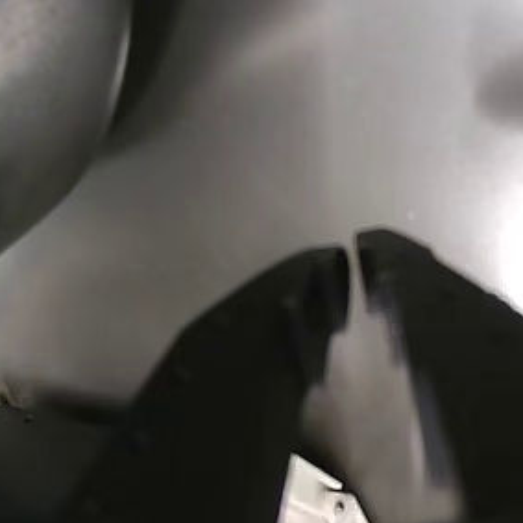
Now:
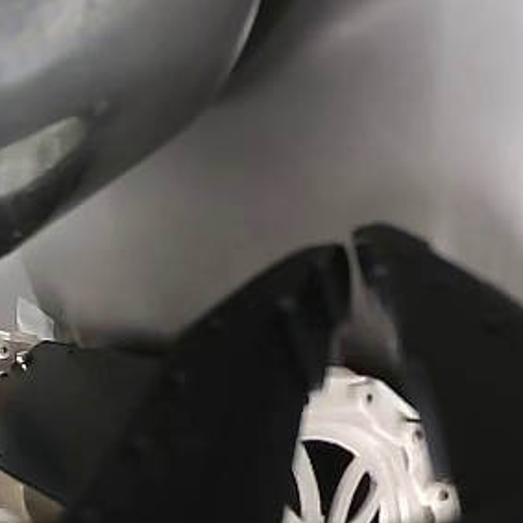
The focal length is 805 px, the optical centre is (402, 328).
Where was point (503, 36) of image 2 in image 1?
[392, 80]
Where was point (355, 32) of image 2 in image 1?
[236, 80]
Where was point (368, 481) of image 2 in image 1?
out of view
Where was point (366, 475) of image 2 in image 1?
out of view
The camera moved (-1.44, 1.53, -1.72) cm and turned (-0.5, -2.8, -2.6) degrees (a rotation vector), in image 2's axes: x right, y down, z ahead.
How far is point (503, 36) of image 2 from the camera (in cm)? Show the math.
In image 1: (392, 80)
Lens distortion: too large to triangulate
Estimated depth ≈ 16.2 cm
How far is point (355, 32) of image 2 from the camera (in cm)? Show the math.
In image 1: (236, 80)
Lens distortion: too large to triangulate
Estimated depth ≈ 18.4 cm
